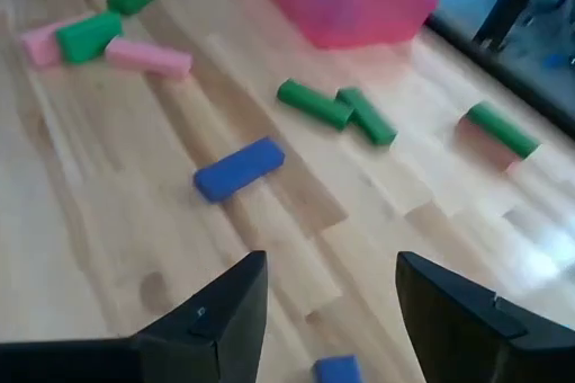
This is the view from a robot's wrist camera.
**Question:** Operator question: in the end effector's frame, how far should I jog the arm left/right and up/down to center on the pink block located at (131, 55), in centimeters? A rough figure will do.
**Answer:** Left 18 centimeters, up 6 centimeters

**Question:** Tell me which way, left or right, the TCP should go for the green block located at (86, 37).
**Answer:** Left

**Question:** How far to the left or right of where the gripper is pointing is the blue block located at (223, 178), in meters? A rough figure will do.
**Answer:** Left 0.07 meters

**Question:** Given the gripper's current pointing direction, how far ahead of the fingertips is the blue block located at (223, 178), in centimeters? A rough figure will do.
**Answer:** Roughly 17 centimeters

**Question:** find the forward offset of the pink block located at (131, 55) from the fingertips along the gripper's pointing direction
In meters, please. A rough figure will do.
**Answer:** Roughly 0.27 meters

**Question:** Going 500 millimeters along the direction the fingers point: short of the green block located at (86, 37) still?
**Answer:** No

